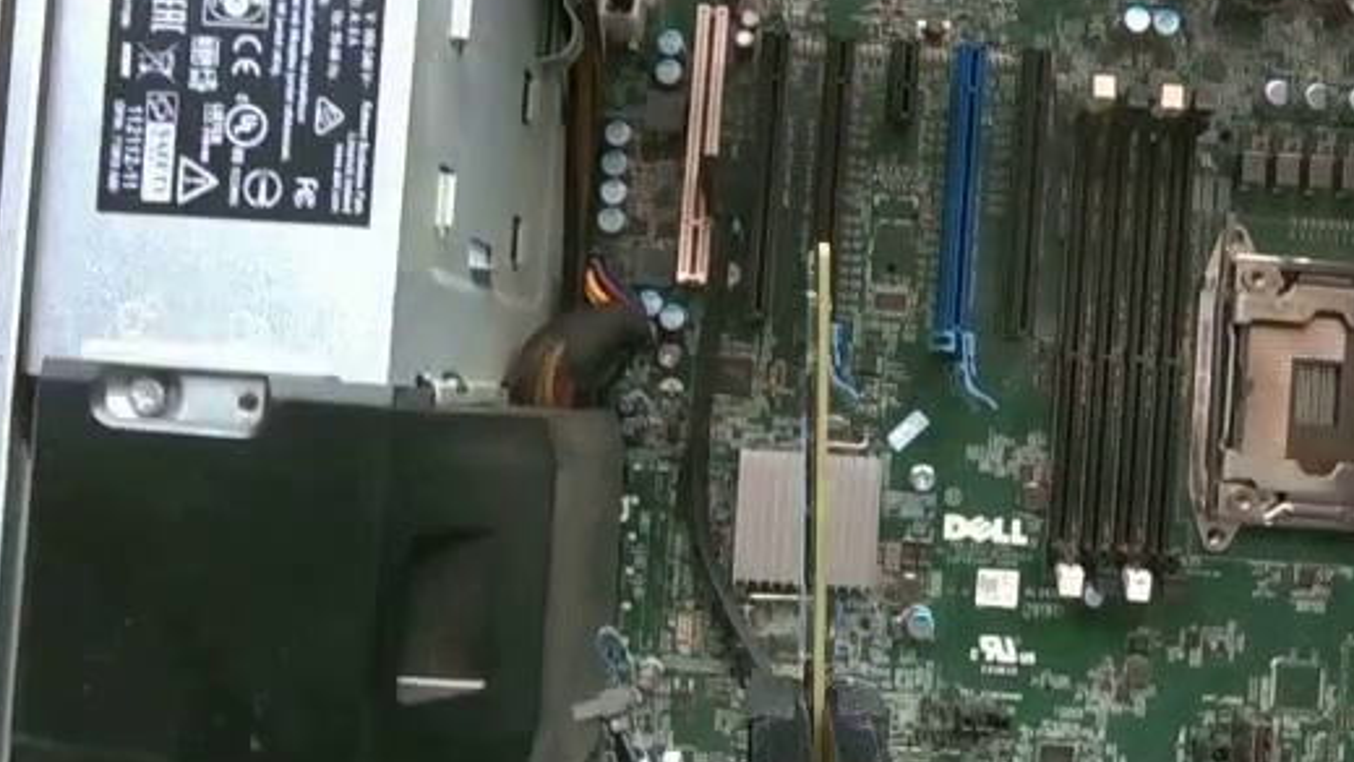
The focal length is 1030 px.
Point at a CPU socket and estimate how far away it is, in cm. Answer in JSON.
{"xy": [1316, 353], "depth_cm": 31.9}
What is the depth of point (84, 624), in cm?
18.0
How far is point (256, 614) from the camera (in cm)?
17.9
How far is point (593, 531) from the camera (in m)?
0.252
